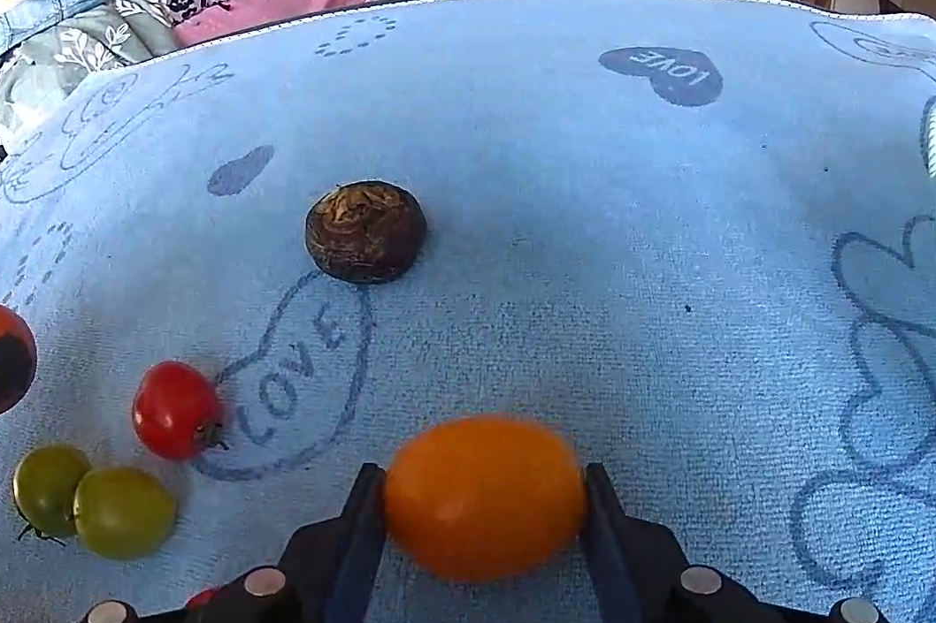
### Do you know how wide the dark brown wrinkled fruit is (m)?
0.040 m

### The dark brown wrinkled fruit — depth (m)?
0.168 m

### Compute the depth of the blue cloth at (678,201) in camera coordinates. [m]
0.184 m

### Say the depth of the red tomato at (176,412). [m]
0.135 m

